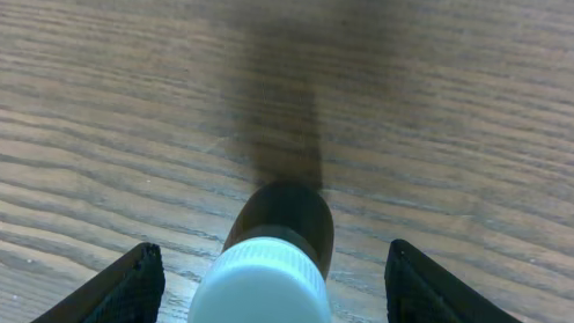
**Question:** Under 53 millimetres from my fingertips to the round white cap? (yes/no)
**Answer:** Yes

